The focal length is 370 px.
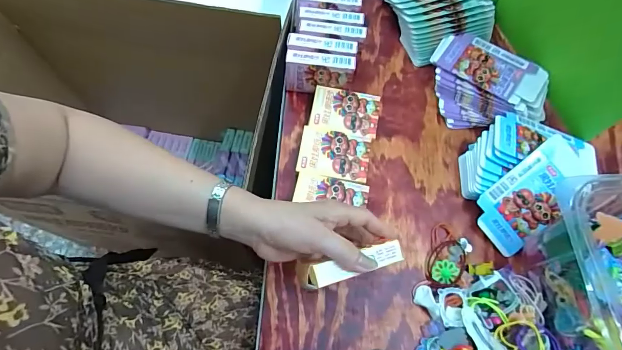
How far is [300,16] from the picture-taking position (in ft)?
1.702

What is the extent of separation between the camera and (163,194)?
337 millimetres

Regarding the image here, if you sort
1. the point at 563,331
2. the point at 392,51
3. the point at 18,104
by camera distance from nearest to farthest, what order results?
the point at 18,104 < the point at 563,331 < the point at 392,51

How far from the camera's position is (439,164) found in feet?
1.688

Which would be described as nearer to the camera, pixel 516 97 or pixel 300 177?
pixel 300 177

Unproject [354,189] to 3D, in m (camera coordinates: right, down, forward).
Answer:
(0.055, 0.018, 0.466)

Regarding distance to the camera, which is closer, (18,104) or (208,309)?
(18,104)

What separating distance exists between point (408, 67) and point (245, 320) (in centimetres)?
43.2

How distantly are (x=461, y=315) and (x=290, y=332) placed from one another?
0.196 meters

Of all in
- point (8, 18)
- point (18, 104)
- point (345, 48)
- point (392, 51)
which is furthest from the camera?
point (8, 18)

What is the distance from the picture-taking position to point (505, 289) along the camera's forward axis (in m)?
0.428

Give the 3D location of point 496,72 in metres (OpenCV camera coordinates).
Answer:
(0.266, -0.146, 0.530)

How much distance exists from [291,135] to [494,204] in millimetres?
280

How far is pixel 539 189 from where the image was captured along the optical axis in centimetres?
46.4

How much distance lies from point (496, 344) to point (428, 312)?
75mm

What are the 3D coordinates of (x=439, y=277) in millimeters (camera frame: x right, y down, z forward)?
(155, 124, 448)

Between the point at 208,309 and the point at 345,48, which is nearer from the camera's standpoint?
the point at 208,309

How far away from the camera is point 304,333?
425 millimetres

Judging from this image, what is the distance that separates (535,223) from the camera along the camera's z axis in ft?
1.534

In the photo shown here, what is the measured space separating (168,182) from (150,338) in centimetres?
16.0

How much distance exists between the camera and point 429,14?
1.850ft

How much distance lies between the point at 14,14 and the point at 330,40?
0.627 meters

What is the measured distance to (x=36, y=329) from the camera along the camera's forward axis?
0.196 metres
